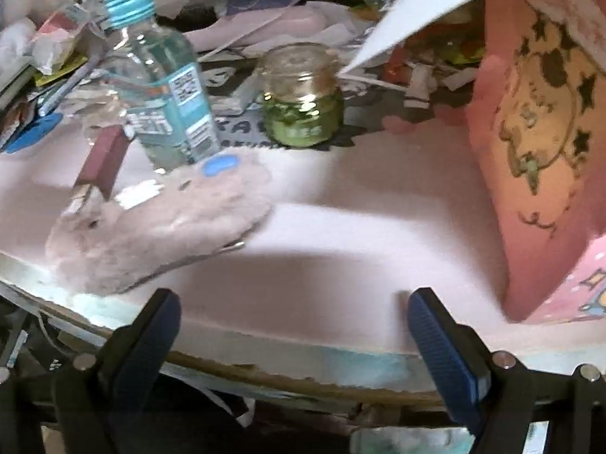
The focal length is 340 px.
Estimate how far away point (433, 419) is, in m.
0.11
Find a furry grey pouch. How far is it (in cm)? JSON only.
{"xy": [165, 235], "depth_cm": 12.5}
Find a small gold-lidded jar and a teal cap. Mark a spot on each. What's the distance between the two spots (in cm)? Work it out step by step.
Small gold-lidded jar: pixel (303, 99), depth ≈ 16.9 cm
Teal cap: pixel (128, 1), depth ≈ 10.5 cm
Offset across the image ≈ 7.6 cm
Depth offset = 16.9 − 10.5 = 6.4 cm
Total distance = √(offset across the image² + depth offset²) = √(7.6² + 6.4²) = 9.9 cm
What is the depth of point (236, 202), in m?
0.12
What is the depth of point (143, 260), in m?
0.13
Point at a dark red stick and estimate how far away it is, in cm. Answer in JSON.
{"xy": [104, 164], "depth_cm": 18.0}
